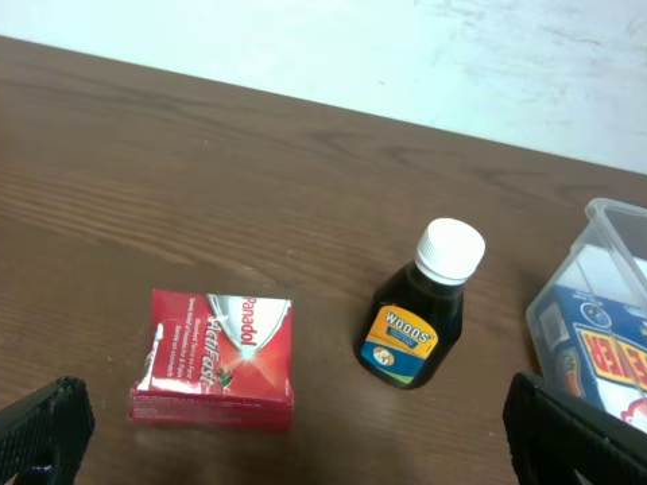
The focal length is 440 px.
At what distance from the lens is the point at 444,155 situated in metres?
0.55

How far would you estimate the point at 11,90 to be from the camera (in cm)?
46.9

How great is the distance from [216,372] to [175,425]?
4.1 centimetres

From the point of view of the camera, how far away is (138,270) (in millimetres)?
311

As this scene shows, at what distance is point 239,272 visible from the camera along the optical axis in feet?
1.08

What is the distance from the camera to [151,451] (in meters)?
0.22

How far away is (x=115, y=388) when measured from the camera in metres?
0.24

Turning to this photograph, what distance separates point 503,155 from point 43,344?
54.3 centimetres

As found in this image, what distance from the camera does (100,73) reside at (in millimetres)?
544

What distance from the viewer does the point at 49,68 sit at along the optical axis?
52.7 cm

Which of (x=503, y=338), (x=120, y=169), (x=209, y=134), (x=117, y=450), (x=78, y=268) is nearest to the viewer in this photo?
(x=117, y=450)

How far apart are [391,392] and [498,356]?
92 mm

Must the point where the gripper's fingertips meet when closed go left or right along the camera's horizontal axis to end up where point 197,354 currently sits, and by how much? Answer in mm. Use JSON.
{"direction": "left", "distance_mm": 59}

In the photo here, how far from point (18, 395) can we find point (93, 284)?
86mm

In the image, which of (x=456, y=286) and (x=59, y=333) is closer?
(x=456, y=286)

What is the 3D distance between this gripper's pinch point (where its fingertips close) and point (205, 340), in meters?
0.16

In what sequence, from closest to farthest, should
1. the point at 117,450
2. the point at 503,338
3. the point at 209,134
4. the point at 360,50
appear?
the point at 117,450
the point at 503,338
the point at 209,134
the point at 360,50

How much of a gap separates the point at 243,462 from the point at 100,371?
0.10 meters

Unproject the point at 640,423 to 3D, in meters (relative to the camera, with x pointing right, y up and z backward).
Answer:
(0.172, -0.099, -0.251)

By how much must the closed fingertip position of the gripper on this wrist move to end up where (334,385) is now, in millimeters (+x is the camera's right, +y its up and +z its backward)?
(15, -56, -181)

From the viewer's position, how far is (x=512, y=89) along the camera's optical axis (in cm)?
56.5

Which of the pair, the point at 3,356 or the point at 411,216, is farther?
the point at 411,216

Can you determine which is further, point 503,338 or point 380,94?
point 380,94

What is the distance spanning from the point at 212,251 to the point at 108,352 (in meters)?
0.11

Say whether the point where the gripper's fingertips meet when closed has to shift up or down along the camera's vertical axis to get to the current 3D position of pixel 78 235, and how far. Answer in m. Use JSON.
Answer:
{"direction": "up", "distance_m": 0.040}

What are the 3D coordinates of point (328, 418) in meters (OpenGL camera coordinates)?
(0.002, -0.104, -0.258)

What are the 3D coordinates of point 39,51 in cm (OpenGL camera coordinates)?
(-38.5, 25.9, -55.9)
